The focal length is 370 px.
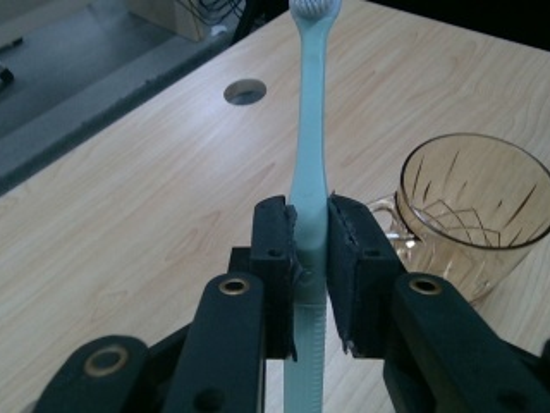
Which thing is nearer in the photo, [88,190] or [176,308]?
[176,308]

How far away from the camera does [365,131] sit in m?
0.368

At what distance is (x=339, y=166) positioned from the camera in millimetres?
346

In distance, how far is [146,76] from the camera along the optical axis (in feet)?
4.853

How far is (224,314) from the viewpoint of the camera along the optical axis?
0.064 m

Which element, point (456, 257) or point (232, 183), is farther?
point (232, 183)

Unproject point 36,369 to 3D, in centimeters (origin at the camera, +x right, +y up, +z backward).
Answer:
(-16.9, -11.5, -26.0)

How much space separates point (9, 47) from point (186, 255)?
6.640 ft

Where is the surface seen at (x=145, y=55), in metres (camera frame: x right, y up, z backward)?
(-0.552, 0.639, -1.571)

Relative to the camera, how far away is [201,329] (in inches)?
2.37

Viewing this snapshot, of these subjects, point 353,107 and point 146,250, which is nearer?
point 146,250

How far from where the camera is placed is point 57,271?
307mm

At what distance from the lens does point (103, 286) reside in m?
0.294

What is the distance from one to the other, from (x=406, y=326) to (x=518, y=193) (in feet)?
0.619

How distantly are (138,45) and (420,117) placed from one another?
5.200ft

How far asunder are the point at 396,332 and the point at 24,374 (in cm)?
28.7

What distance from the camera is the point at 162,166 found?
1.211 ft

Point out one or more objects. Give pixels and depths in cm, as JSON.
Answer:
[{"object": "pale blue toothbrush", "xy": [310, 129], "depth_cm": 9.9}]
